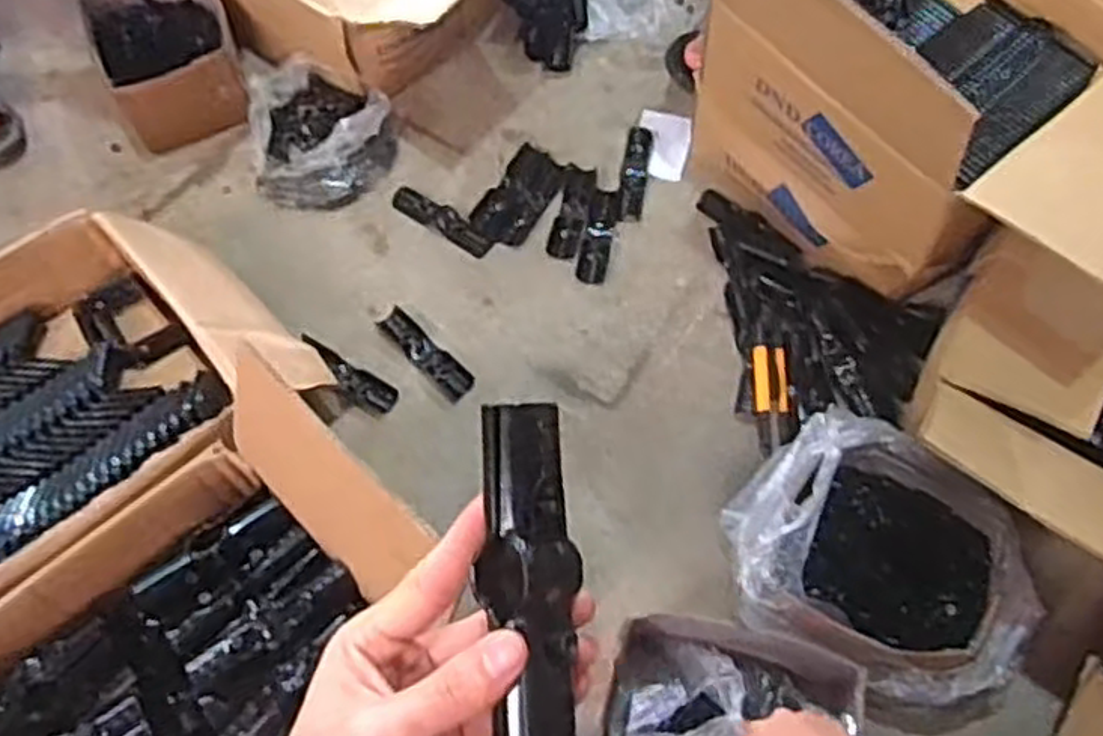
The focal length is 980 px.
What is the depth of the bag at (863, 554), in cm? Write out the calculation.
Edge pixels: (754, 473), (1019, 671)
Actual span ≈ 29.6 cm
Apparent span = √((1019 - 754)² + (671 - 473)²) = 331 px
Distance from the camera = focal length × actual span / apparent span = 980 × 29.6 / 331 = 87.6 cm
